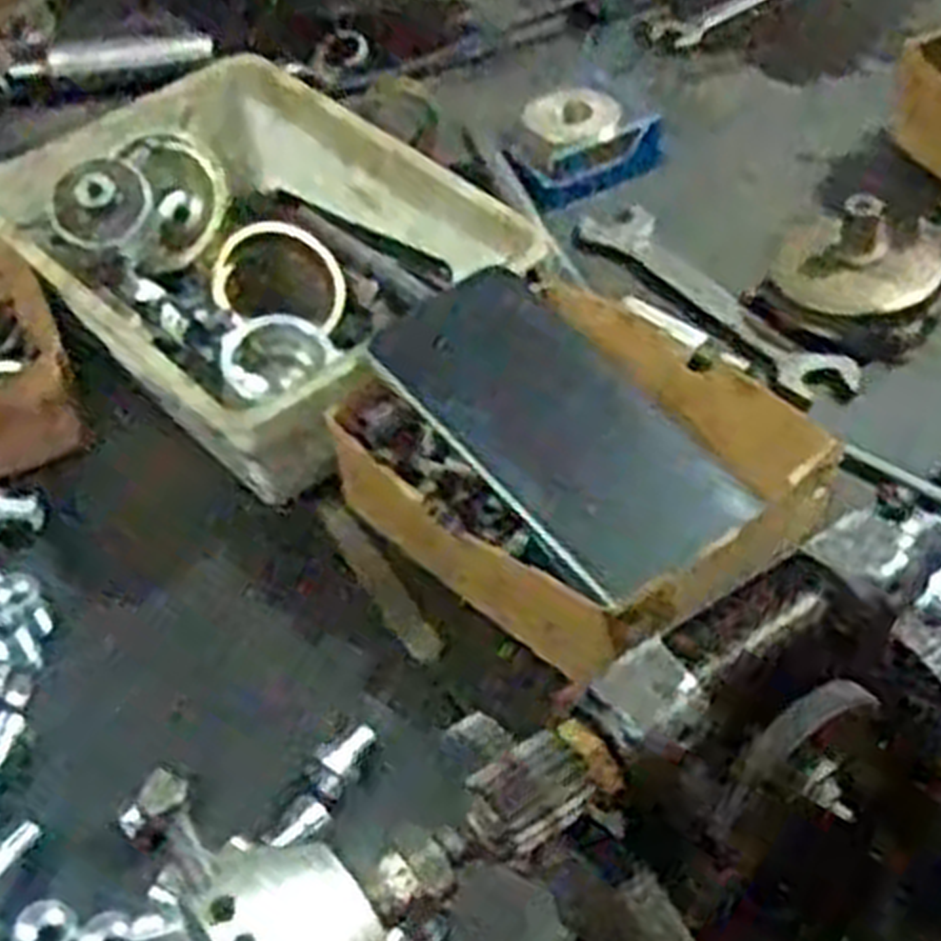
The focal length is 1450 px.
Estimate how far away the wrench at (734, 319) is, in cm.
68.8
